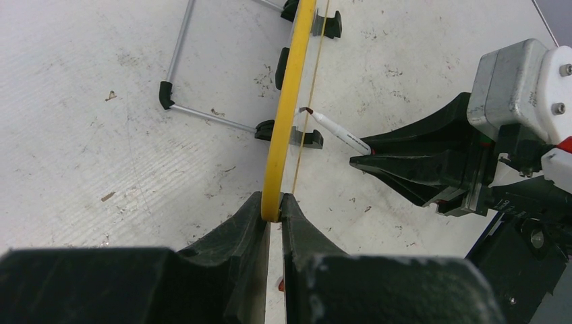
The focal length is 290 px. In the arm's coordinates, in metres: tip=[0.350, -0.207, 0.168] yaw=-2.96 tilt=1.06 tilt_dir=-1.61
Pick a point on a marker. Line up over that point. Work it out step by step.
Marker: at (336, 129)
Where the gripper would land: (224, 200)
Gap right in the picture ≈ 0.080 m
Gap up in the picture ≈ 0.061 m
Picture right, in the arm's axes = (cos(yaw), sin(yaw)) = (cos(-2.96), sin(-2.96)) = (-0.984, -0.181)
Picture up, in the arm's axes = (-sin(yaw), cos(yaw)) = (0.181, -0.984)
Move = gap right × picture right + gap up × picture up = 0.080 × (-0.984, -0.181) + 0.061 × (0.181, -0.984) = (-0.068, -0.075) m
Target = tip + move = (0.350, -0.207) + (-0.068, -0.075) = (0.282, -0.282) m
Length of the move = √((-0.068)² + (-0.075)²) = 0.101 m
Lined up before the move (within 0.02 m)? 0.101 ≥ 0.02, so no
